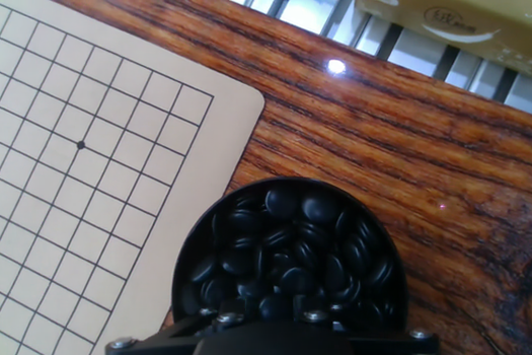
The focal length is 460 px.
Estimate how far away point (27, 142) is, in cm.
32.3
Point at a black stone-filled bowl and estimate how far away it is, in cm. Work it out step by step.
Location: (288, 241)
Endpoints: (184, 245), (399, 258)
Size in the image = √((399 - 184)² + (258 - 245)²) = 215 px
Real size ≈ 11.9 cm
Depth = focal length × real size / size in the image = 460 × 11.9 / 215 = 25.5 cm
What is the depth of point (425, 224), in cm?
29.2
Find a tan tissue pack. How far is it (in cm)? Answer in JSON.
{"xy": [531, 34], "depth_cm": 25.5}
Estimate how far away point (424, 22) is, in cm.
28.7
